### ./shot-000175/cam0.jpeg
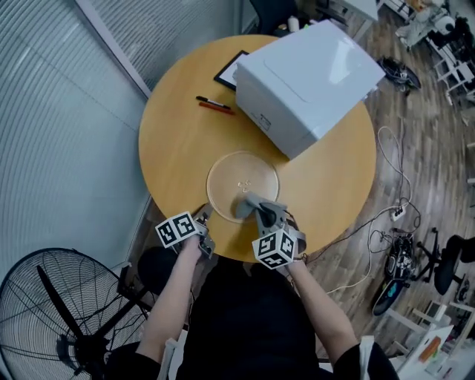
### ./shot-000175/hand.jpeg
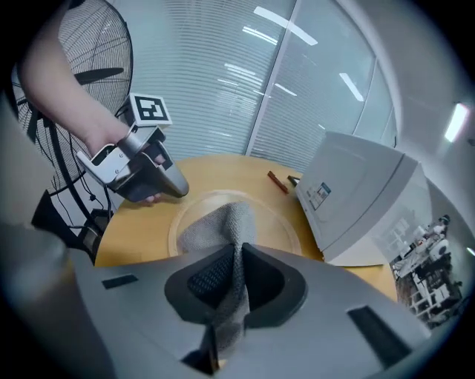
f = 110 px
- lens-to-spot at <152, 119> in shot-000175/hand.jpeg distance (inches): 5.1
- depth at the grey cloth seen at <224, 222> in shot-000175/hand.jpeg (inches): 4.8
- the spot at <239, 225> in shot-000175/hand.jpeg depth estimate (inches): 4.4
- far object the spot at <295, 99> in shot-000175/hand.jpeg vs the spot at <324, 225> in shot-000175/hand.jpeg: spot at <295, 99> in shot-000175/hand.jpeg
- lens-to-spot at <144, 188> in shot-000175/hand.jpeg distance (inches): 6.5
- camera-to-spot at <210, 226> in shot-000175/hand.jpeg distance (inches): 4.9
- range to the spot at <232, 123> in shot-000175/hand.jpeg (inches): 24.1
